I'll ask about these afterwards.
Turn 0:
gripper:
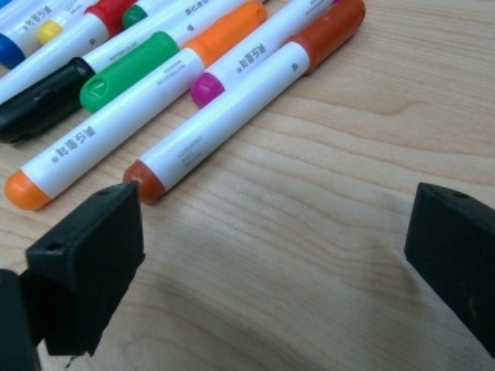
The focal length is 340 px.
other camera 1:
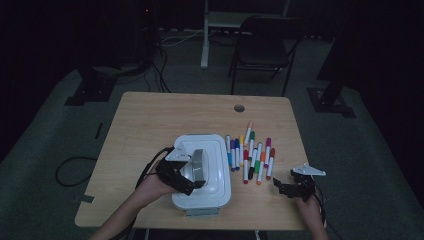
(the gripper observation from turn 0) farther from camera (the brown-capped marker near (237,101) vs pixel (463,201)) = brown-capped marker near (237,101)
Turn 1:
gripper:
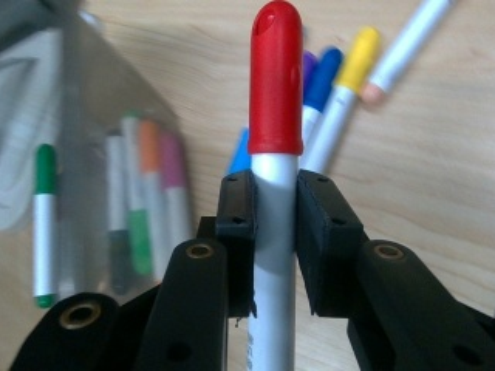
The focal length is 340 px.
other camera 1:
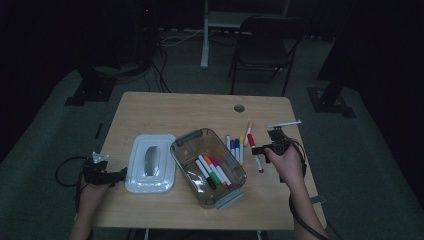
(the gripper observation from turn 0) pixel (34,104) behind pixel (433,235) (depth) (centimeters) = 5.2
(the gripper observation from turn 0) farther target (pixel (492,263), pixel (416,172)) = pixel (416,172)
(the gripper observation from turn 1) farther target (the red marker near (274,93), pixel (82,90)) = pixel (82,90)
